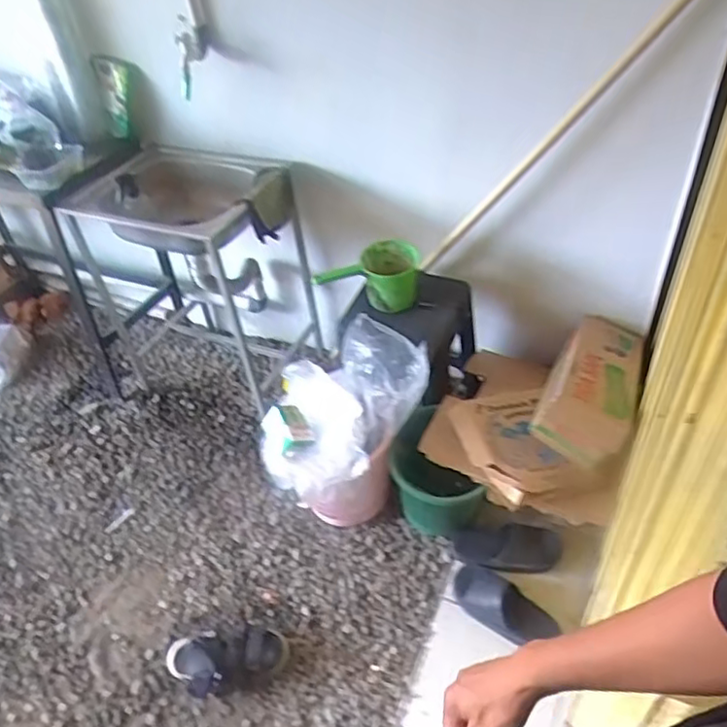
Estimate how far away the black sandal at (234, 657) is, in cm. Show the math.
Edges: (165, 667), (289, 646)
True span ≈ 27.9 cm
Apparent span = √((289 − 165)² + (667 − 646)²) = 126 px
Focal length ≈ 630 px
Distance from the camera = focal length × true span / apparent span = 630 × 27.9 / 126 = 139.5 cm
